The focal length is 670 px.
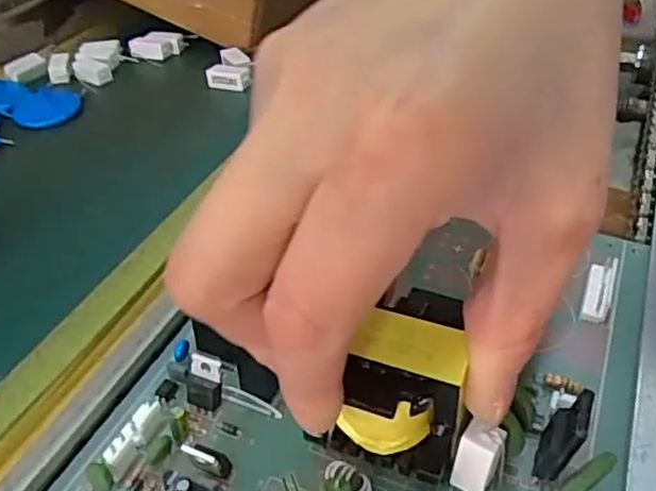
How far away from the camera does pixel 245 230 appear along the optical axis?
130mm

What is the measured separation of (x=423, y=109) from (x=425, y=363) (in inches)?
2.70

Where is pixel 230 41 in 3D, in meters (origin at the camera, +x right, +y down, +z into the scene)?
(-0.056, -0.117, 0.387)

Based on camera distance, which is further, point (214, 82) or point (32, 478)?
point (214, 82)

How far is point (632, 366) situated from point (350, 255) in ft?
0.432

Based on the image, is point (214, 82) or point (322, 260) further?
point (214, 82)

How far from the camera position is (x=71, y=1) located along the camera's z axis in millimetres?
421

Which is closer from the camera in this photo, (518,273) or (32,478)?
(518,273)

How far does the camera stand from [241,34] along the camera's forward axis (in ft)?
1.243

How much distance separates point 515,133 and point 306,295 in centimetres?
4.9

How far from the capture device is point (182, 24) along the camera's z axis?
39.6 cm

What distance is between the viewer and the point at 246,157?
13.0 centimetres

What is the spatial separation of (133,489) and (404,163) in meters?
0.128

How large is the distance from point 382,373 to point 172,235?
4.30 inches

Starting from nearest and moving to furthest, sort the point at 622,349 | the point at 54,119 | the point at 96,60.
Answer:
the point at 622,349, the point at 54,119, the point at 96,60

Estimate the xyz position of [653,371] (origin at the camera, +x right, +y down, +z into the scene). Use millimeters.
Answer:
(100, 39, 206)

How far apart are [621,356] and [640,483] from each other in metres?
0.047

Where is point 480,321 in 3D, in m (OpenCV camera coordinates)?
(0.035, 0.017, 0.153)

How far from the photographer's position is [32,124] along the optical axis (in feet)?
1.112

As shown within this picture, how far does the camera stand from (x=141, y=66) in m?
0.396

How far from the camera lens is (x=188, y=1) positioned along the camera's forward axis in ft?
1.246

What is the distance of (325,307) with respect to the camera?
127mm

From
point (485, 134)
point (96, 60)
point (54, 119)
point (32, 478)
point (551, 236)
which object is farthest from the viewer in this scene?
point (96, 60)
